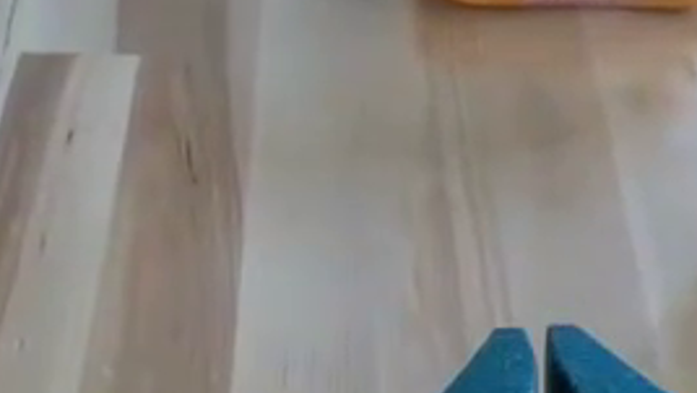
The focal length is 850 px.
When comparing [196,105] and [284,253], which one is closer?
[284,253]

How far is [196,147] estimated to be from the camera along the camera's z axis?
312mm

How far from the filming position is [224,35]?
1.128 ft

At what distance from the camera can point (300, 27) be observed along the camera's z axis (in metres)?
0.346

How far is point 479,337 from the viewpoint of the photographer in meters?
0.267

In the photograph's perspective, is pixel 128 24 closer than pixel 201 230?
No

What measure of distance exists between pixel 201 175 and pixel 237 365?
7.4 centimetres

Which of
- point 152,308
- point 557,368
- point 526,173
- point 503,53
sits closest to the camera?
point 557,368

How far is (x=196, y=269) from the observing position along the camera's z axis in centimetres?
28.3

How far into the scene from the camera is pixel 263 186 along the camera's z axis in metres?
0.301

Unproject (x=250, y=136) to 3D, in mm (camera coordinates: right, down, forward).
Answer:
(-34, -22, 314)

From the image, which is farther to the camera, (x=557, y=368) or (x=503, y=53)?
(x=503, y=53)

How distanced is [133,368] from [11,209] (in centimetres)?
7.4

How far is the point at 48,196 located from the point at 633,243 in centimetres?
20.1

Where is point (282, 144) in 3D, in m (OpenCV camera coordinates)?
(-0.023, -0.019, 0.312)

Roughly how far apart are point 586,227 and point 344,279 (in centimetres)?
8.8

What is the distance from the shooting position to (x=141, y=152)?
31.0 cm

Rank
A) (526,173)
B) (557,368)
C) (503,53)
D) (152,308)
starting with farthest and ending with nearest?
1. (503,53)
2. (526,173)
3. (152,308)
4. (557,368)

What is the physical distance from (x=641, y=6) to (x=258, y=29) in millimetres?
164

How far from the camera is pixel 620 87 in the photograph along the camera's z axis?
12.97 inches

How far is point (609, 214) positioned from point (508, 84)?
0.227ft

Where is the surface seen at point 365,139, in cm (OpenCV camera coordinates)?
(0.7, -2.1, 31.4)

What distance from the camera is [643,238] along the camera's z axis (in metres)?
0.288
